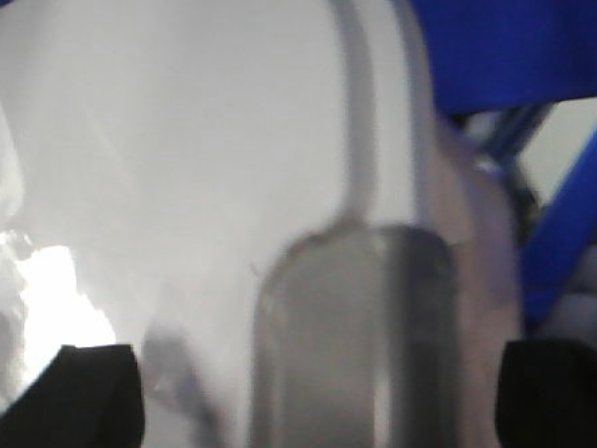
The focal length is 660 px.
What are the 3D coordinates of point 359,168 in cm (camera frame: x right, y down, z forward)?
(1.1, -1.0, 12.2)

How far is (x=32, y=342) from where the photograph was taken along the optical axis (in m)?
0.16

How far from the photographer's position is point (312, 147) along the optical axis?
0.13 meters

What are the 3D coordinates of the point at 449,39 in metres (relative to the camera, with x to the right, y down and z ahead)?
(0.106, -0.130, 0.462)

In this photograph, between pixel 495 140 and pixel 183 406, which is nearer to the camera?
pixel 183 406

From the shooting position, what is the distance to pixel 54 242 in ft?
0.54

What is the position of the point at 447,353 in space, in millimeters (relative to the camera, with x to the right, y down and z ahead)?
(24, 20, 106)

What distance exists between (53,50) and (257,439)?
12.6cm

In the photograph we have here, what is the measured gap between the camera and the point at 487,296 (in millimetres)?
186

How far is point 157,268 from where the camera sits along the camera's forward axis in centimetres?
14.5

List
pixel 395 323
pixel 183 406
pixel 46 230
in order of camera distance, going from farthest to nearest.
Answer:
1. pixel 46 230
2. pixel 183 406
3. pixel 395 323

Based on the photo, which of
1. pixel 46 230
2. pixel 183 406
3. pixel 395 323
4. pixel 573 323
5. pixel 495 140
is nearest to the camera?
pixel 395 323

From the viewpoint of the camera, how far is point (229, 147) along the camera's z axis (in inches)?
5.57

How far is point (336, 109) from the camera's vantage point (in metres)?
0.13

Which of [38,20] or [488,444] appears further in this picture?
[38,20]

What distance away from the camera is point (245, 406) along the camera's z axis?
119 millimetres

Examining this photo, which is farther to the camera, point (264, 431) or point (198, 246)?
point (198, 246)

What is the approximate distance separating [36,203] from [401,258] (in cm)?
10.4

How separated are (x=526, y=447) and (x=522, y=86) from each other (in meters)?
0.40

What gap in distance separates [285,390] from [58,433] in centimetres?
3.6

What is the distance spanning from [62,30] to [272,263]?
4.07 inches

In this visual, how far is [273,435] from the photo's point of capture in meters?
0.11
